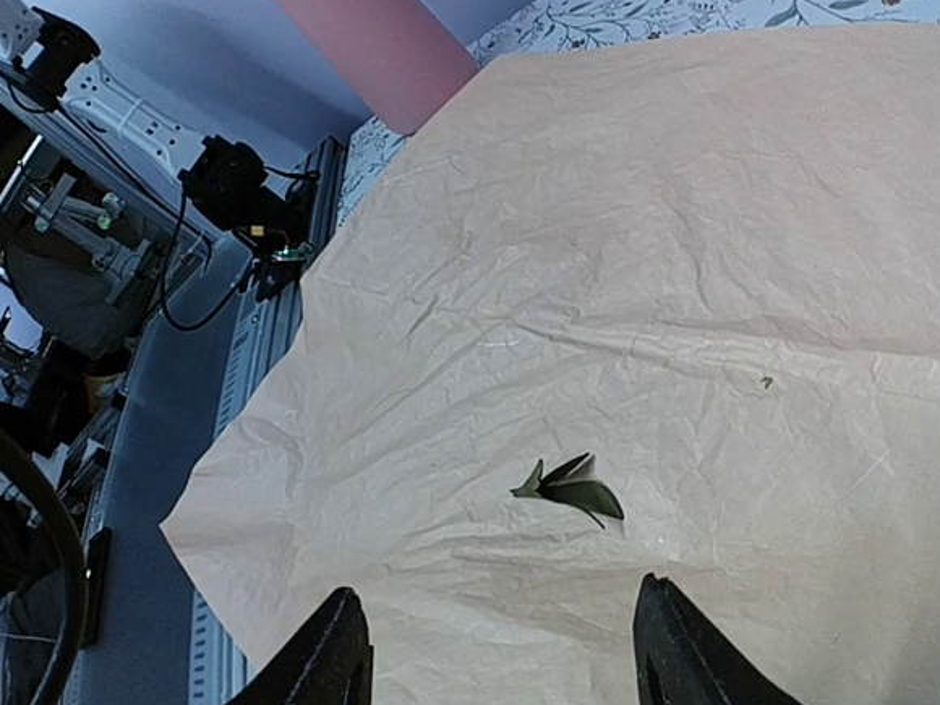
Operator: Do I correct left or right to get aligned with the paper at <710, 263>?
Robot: right
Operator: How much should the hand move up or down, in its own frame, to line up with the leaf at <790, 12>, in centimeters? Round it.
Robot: Go 16 cm up.
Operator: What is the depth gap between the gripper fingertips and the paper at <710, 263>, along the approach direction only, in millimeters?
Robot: Close to 191 mm.
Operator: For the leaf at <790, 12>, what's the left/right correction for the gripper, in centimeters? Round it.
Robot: That's 22 cm to the right.
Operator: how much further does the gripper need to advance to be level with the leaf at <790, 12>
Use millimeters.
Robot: Looks like 334 mm.
